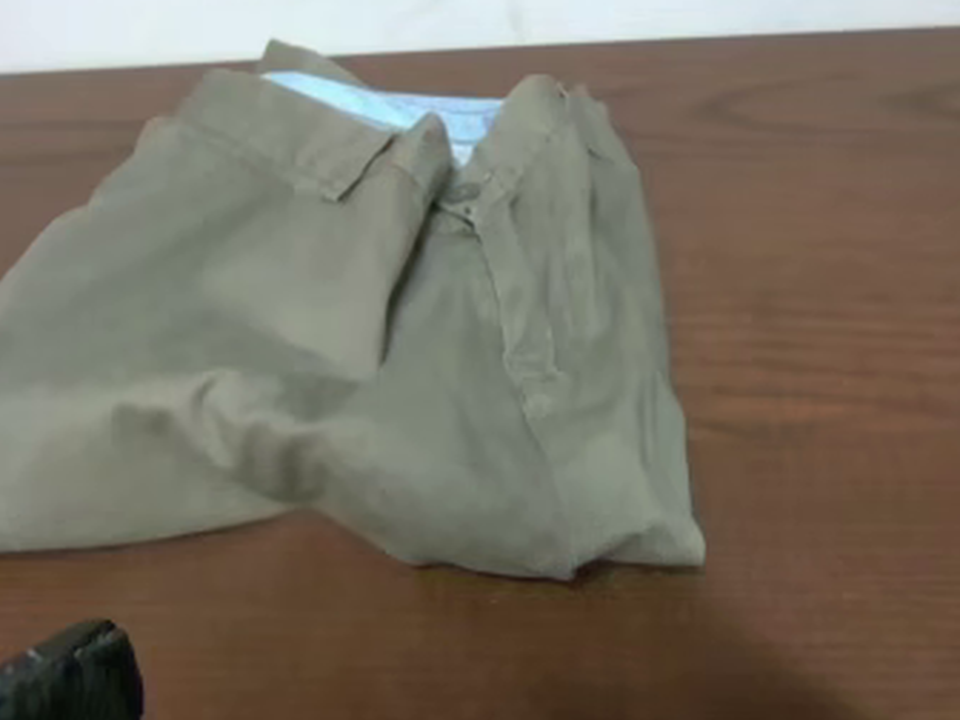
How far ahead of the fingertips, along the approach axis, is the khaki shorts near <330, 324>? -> 0.228 m.
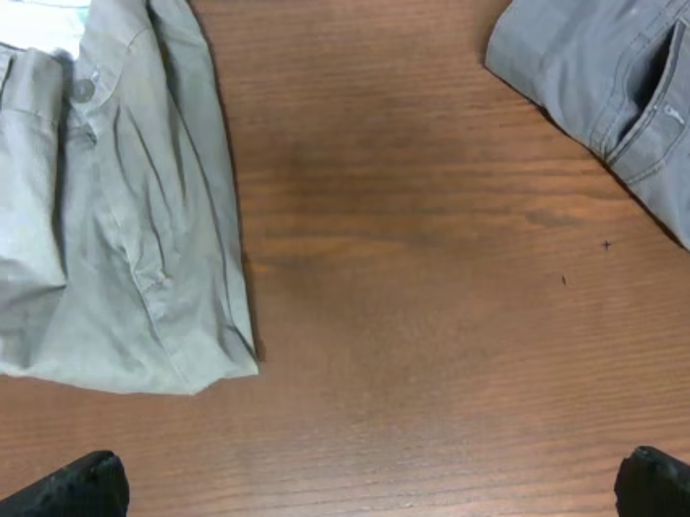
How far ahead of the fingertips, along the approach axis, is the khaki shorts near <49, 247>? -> 0.207 m.
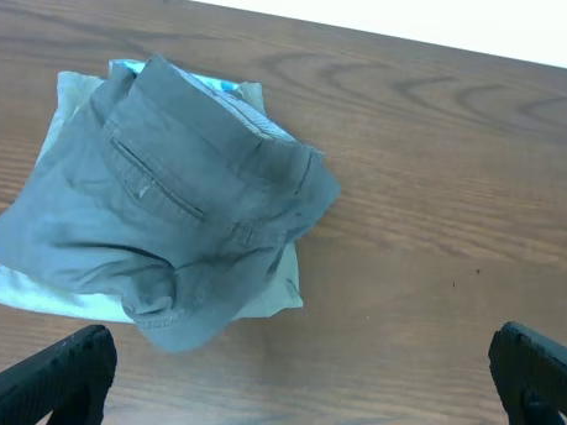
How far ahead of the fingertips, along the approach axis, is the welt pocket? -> 0.284 m.
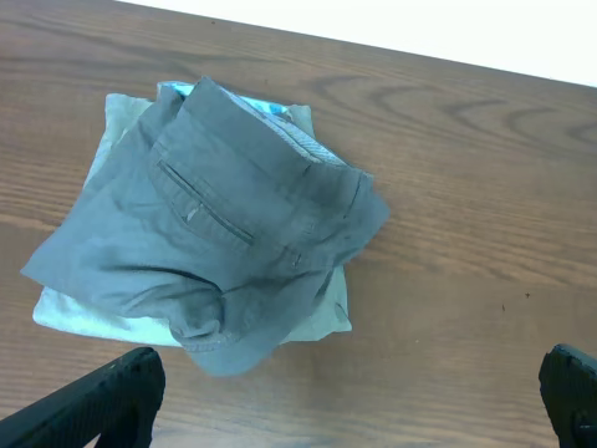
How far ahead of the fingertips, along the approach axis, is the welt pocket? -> 0.283 m.
